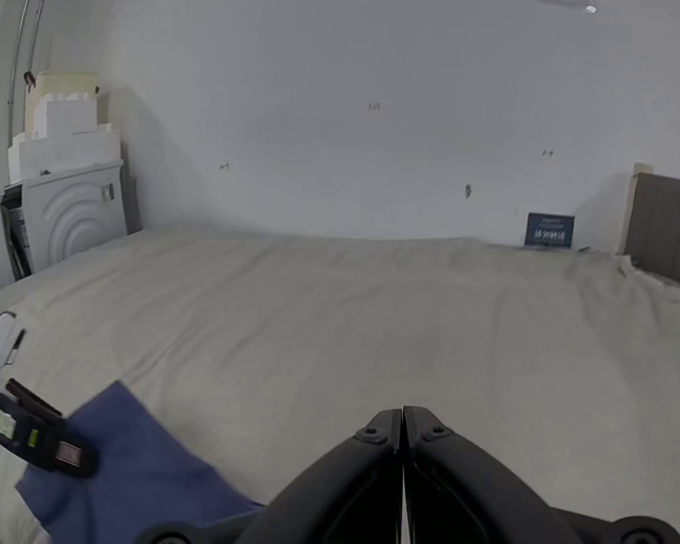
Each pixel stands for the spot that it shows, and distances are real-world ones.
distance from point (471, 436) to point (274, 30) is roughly 140.7 cm
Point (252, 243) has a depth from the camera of 113.6 cm.
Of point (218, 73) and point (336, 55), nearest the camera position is point (336, 55).
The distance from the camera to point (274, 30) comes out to 106.5 cm.
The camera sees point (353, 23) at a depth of 97.3 cm.
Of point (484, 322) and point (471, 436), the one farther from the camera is point (484, 322).
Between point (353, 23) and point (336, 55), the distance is 13.6 cm.
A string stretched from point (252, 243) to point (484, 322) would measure 83.6 cm.
